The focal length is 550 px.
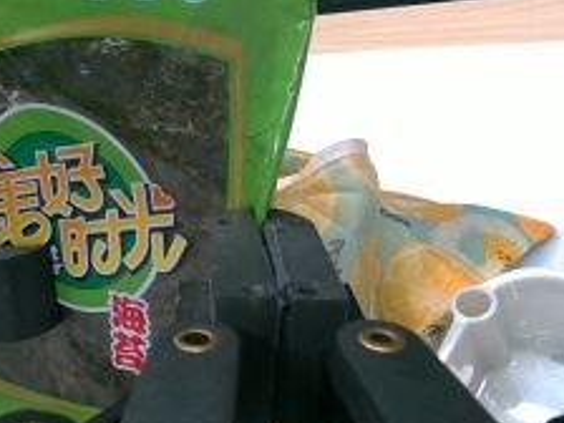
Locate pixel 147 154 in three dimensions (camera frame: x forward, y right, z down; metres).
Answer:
(0.109, -0.027, -0.012)

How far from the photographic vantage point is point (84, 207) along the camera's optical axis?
11.6 cm

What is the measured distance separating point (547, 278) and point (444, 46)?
0.870 feet

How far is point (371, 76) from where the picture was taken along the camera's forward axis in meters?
0.42

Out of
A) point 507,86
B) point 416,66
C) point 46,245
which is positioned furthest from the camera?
point 416,66

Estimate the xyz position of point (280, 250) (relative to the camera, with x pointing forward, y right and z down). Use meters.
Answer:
(0.092, 0.000, 0.007)

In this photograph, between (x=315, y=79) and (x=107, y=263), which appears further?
(x=315, y=79)

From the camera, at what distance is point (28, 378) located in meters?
0.14

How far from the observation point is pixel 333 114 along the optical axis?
1.328 ft

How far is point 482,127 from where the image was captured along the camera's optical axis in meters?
0.34

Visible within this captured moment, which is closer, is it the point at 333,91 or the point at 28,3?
the point at 28,3

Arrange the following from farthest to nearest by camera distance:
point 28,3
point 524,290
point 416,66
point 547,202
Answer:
point 416,66 → point 547,202 → point 524,290 → point 28,3

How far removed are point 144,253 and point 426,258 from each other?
0.15 meters

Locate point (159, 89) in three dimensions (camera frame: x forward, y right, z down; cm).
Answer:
(10.2, -2.3, -2.3)

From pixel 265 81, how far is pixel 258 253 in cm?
3.2

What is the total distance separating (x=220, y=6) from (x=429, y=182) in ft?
0.81

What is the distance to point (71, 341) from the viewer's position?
0.13 meters

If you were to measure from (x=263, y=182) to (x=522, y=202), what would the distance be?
218mm

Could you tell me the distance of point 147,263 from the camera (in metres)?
0.12

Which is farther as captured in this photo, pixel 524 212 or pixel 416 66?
pixel 416 66

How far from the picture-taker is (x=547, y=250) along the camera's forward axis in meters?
0.26

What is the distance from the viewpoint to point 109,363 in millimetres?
130

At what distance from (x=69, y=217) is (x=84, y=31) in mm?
42
